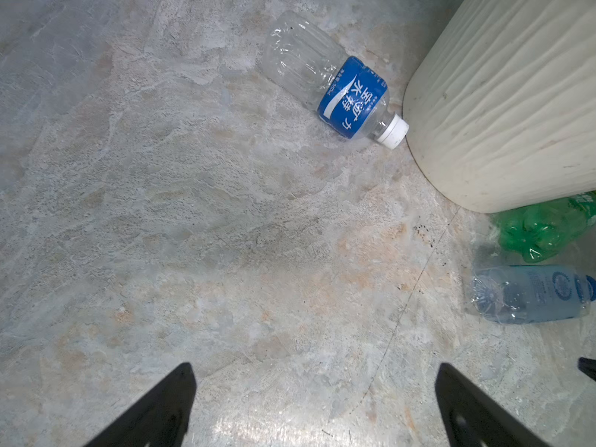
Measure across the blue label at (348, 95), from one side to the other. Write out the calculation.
Actual size ≈ 4.5 cm
Edges: (331, 83), (370, 111)
Size in pixels = √((370 − 331)² + (111 − 83)²) = 48 px
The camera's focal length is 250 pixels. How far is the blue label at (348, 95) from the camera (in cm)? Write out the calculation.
Depth = focal length × actual size ÷ size in pixels = 250 × 4.5 ÷ 48 = 23.4 cm
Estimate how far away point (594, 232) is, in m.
0.38
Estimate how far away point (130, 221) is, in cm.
22.1
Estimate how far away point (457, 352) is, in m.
0.28
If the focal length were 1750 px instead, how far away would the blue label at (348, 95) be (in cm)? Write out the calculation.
Depth = focal length × actual size ÷ size in pixels = 1750 × 4.5 ÷ 48 = 164.1 cm
